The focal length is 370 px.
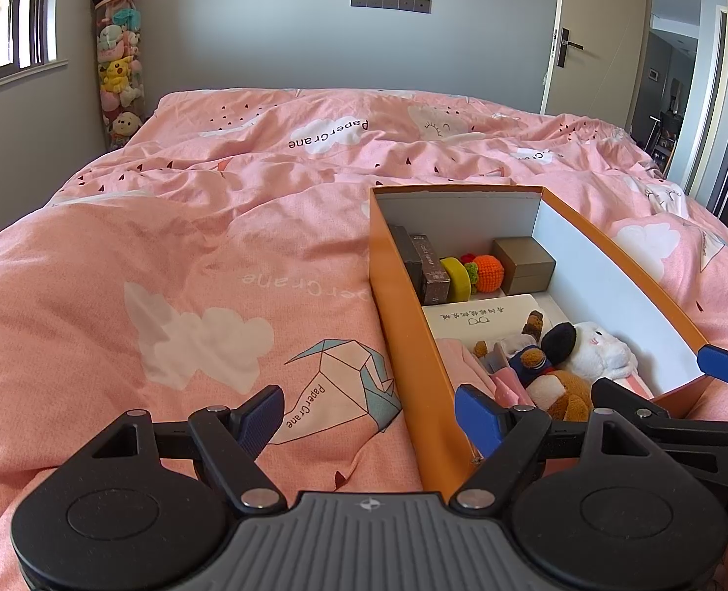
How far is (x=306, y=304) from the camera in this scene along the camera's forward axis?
352mm

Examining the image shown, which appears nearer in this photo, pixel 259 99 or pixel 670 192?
pixel 670 192

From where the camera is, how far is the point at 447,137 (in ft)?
2.99

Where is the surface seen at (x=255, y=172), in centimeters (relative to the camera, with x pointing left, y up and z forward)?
(17.6, 20.0, 55.4)

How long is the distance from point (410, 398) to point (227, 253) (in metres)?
0.27

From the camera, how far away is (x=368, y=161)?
669mm

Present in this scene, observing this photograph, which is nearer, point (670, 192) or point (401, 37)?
point (670, 192)

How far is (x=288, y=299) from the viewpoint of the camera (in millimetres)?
352

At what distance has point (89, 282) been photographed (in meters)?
0.23

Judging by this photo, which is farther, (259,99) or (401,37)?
(401,37)

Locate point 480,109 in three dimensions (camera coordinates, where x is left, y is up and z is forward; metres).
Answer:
(-0.396, 0.636, 1.092)

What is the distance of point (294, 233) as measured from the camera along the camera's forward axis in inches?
16.71

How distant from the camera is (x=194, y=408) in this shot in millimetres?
248

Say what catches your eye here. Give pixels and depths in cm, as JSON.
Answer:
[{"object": "pink quilt", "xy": [195, 271], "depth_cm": 38.8}]

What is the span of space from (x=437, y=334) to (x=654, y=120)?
5125mm

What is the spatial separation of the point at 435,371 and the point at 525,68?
2.28 metres

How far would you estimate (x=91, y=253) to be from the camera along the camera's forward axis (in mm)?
255

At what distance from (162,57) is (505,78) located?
78.09 inches
